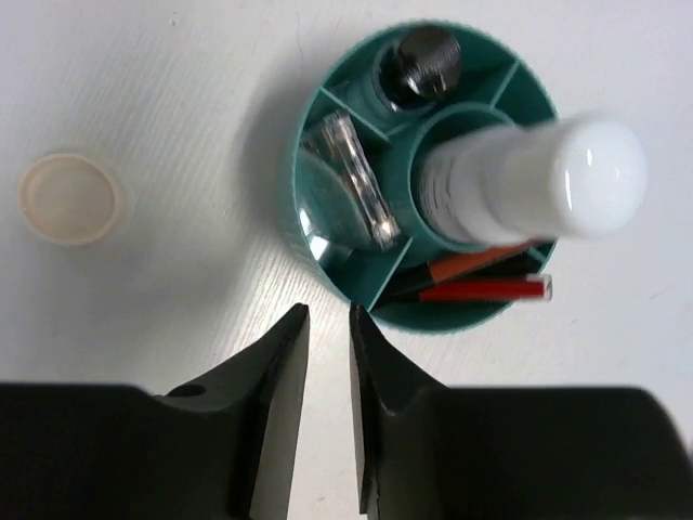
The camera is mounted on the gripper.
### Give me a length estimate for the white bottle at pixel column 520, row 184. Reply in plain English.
From one end to the other, the white bottle at pixel column 520, row 184 is roughly 7.6 cm.

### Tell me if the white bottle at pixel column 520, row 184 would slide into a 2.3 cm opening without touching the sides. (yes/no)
no

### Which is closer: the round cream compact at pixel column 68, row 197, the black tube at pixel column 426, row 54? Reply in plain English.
Of the round cream compact at pixel column 68, row 197 and the black tube at pixel column 426, row 54, the one in front from the camera's view is the black tube.

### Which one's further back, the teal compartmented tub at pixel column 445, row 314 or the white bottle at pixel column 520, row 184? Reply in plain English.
Ranking the teal compartmented tub at pixel column 445, row 314 and the white bottle at pixel column 520, row 184 by depth, the farther comes out as the teal compartmented tub.

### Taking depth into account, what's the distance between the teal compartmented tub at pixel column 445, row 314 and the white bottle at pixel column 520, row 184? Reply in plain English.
In the real scene, the teal compartmented tub at pixel column 445, row 314 and the white bottle at pixel column 520, row 184 are separated by 11.6 cm, point to point.

